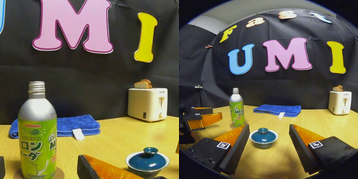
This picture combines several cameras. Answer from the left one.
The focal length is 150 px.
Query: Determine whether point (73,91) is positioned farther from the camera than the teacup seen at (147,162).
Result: yep
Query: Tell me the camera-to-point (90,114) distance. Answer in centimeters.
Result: The depth is 68.3 centimetres.
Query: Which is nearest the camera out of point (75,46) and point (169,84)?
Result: Point (75,46), by the look of it.
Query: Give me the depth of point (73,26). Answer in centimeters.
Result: Close to 55.1 centimetres.
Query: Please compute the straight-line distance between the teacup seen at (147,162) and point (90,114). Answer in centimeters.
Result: Looks like 47.7 centimetres.
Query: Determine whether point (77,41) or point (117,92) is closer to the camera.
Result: That's point (77,41).
